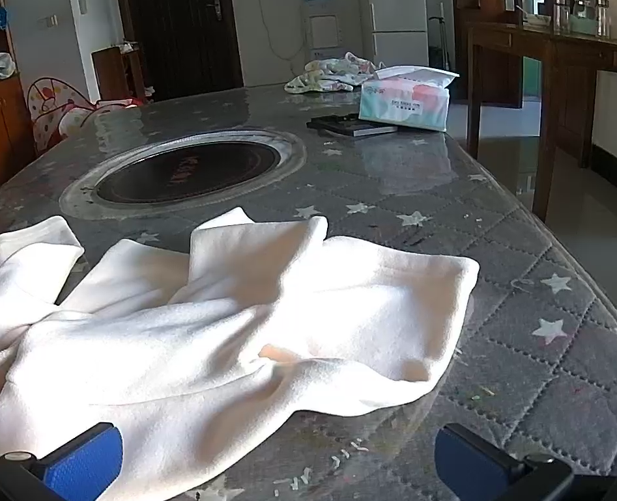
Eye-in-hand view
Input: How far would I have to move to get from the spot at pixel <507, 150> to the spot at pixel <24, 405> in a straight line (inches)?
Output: 116.4 inches
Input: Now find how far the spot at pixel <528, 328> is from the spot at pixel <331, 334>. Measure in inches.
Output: 4.7 inches
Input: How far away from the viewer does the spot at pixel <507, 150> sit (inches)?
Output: 107.2 inches
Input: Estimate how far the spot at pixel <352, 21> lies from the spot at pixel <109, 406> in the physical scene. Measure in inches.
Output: 175.9 inches
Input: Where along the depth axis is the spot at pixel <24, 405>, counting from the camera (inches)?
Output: 6.7 inches
